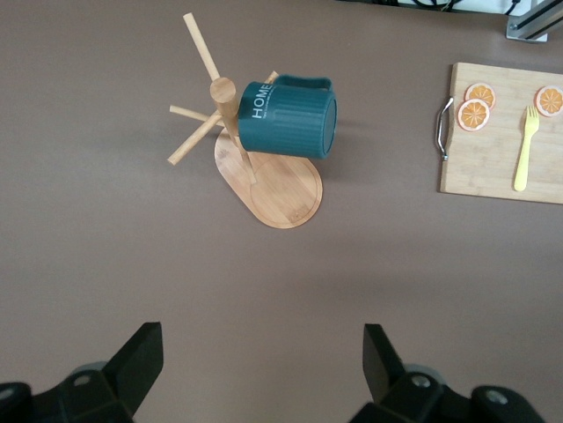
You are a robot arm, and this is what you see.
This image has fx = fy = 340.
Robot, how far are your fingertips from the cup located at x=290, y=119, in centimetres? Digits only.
24

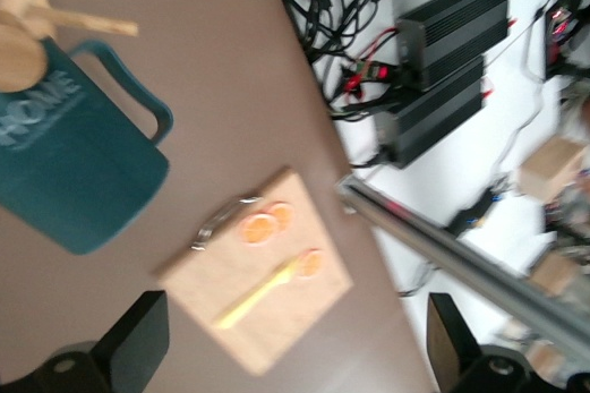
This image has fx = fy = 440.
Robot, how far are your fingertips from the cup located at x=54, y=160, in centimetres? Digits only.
12

